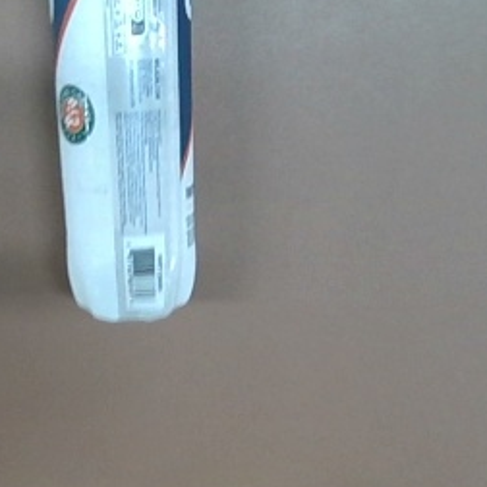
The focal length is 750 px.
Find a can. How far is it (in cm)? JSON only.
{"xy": [124, 109], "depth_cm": 37.6}
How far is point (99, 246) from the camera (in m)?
0.407
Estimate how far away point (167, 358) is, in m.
0.502
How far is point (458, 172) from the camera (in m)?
0.445
